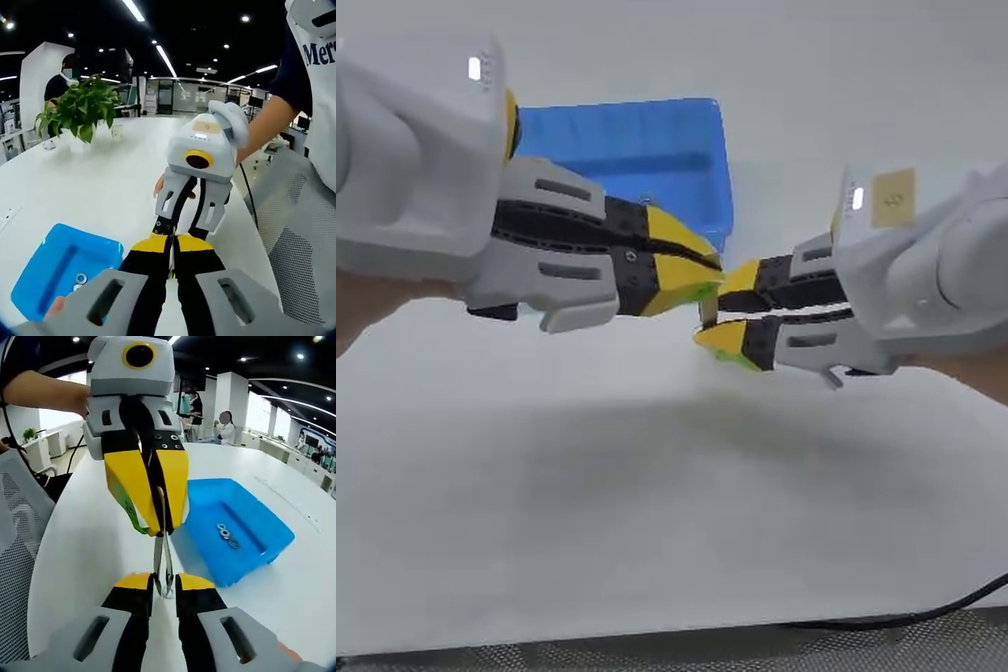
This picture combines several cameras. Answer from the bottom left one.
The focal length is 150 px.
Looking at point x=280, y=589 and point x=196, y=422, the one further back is point x=196, y=422.
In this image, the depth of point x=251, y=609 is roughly 11.5 centimeters.
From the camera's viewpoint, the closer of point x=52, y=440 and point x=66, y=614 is point x=66, y=614.
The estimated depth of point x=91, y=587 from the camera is 13.1 centimeters.
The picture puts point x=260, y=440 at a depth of 237.4 centimeters.
